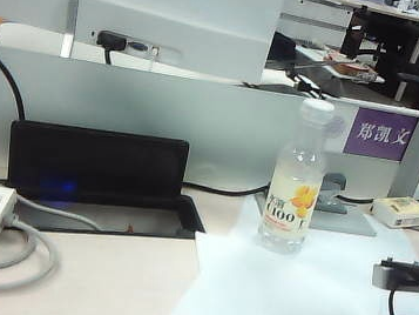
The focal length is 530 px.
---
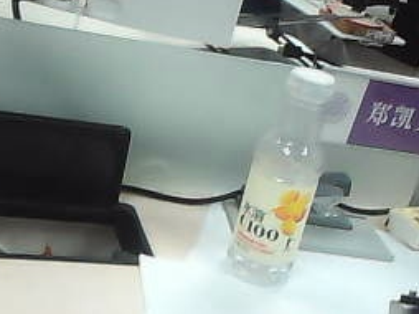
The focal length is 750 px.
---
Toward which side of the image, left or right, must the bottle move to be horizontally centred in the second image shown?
left
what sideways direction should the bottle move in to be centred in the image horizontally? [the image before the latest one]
left
